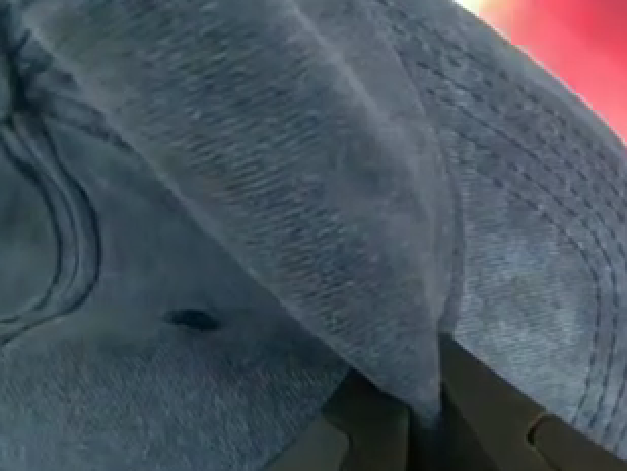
Q1. So how far away from us is the stitched brim at [603, 236] in this picture?
A1. The camera is 121 millimetres from the stitched brim at [603, 236].

Q2. Estimate the camera's range to the spot at [538, 55].
A2. Around 306 millimetres.

Q3. The spot at [143, 102] is how far from the camera?
A3. It's roughly 91 millimetres from the lens.

Q4. Check which of the spot at [203, 13] and the spot at [151, 258] is farther from the camera.
A4. The spot at [151, 258] is deeper.

Q5. Which sits in front relative to the camera, the spot at [449, 380] or the spot at [481, 147]?
A5. The nearer one is the spot at [449, 380].

